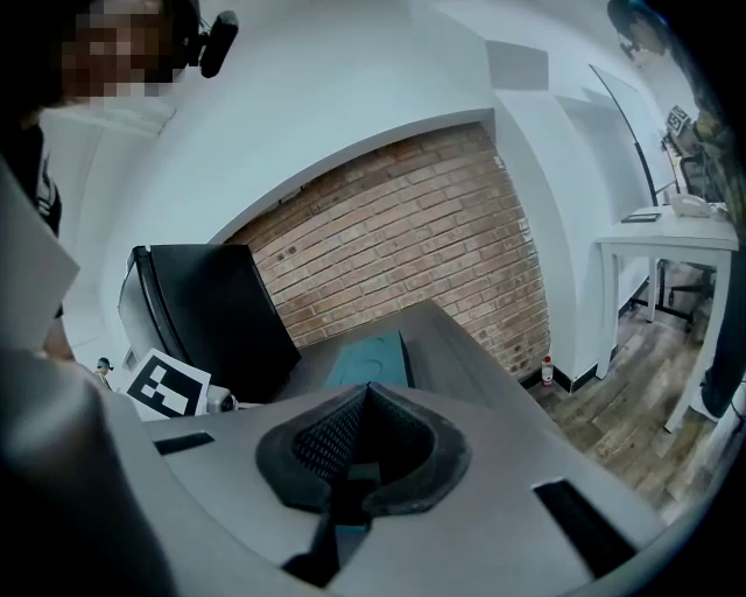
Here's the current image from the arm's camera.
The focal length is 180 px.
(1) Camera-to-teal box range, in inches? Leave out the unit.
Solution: 12
